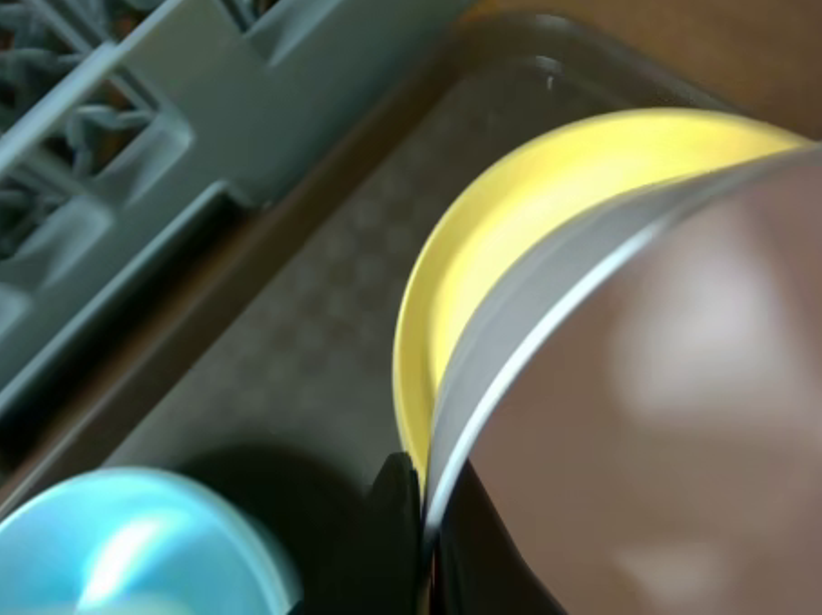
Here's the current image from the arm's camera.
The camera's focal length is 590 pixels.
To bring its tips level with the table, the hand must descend 12.3 centimetres.
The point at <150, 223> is 4.2 centimetres above the table.
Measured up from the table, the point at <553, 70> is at 0.0 centimetres.
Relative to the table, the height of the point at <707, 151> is 2.0 centimetres.
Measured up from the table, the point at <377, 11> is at 3.8 centimetres.
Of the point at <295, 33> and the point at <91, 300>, the point at <91, 300> is lower.
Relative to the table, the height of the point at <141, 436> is 0.0 centimetres.
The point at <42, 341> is 3.7 centimetres above the table.
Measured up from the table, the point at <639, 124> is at 2.2 centimetres.
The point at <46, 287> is 5.3 centimetres above the table.
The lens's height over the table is 22.3 centimetres.
